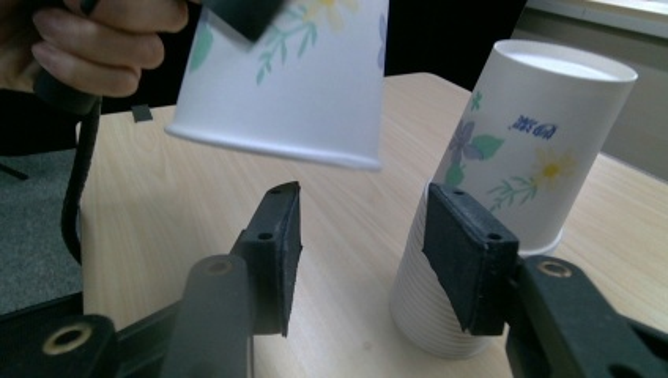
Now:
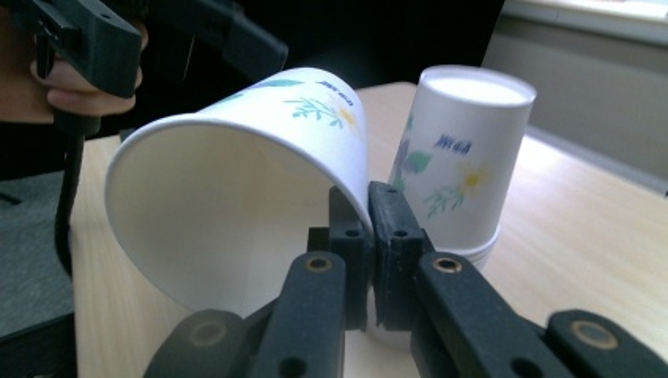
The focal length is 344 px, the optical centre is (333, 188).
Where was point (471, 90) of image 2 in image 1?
[557, 65]
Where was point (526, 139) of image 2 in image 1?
hidden
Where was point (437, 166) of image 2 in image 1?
[509, 152]
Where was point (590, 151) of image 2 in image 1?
[608, 155]
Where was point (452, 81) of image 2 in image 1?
[532, 54]
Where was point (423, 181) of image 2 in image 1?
[489, 170]
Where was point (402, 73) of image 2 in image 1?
[421, 64]
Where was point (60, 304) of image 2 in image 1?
[64, 282]
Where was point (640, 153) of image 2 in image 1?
[662, 159]
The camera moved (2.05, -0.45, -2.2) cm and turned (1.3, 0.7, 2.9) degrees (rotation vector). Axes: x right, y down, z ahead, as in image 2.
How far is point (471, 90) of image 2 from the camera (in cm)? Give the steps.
Match in image 1: (557, 65)
Lens distortion: small
Without the rotation = (557, 65) rotated by (-1.3, -0.7, -2.9) degrees = (543, 64)
Shift in x = 543 − 471 = 72 px
Pixels from centre = 543 − 333 = 210 px
Depth = (focal length × move right − pixels from centre × move ahead) / shift = (344 × 2.05 − 210 × (-2.2)) / 72 = (705.2 − (-462)) / 72 = 1167.2 / 72 = 16.2 cm
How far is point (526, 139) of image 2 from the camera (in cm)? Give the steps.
Match in image 1: hidden, so can't triangulate
Estimated depth ≈ 52.9 cm
